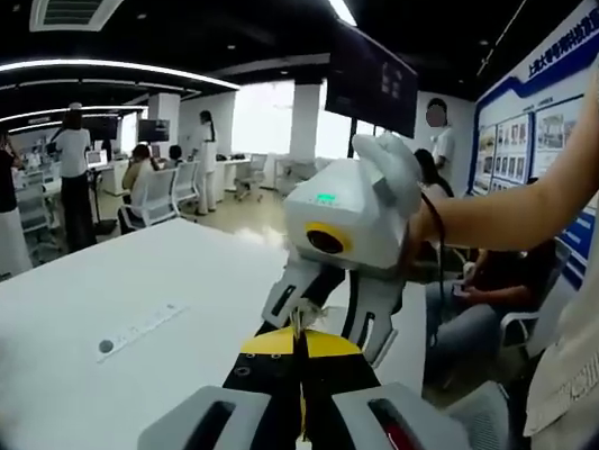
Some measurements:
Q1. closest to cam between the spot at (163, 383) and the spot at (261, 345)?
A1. spot at (261, 345)

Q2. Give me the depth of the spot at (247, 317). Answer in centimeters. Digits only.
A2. 53.7

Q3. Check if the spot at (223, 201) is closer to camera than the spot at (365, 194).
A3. no

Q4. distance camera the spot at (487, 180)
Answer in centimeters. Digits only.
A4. 266.2

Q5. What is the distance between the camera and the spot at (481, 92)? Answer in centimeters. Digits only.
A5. 280.6

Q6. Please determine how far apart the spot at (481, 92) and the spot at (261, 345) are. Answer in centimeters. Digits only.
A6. 487.5

